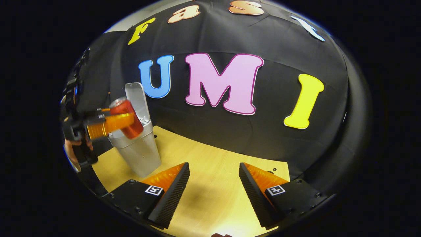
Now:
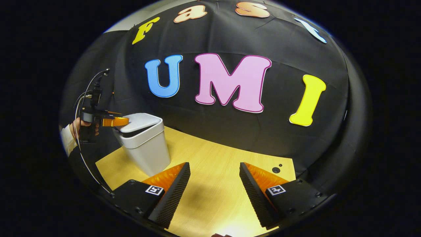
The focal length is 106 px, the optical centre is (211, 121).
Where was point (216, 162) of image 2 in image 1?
[207, 165]
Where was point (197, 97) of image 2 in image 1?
[187, 98]
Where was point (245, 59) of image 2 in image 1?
[236, 58]
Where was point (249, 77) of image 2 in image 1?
[240, 77]
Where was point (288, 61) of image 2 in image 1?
[283, 60]
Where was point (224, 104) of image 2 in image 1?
[214, 106]
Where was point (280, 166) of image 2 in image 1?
[274, 170]
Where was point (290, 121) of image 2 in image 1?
[285, 123]
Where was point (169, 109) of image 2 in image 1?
[161, 110]
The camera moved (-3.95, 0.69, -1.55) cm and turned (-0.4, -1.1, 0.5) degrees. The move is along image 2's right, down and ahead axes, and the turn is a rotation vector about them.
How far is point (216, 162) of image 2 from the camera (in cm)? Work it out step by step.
In image 1: (207, 165)
Lens distortion: too large to triangulate
Estimated depth ≈ 56.8 cm
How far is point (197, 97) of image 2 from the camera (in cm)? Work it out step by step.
In image 1: (187, 98)
Lens distortion: small
With the camera's turn undone = (187, 98) rotated by (0.4, 1.1, -0.5) degrees = (189, 98)
Parallax in x = 189 - 197 = -8 px, too small to triangulate
Estimated depth ≈ 55.4 cm
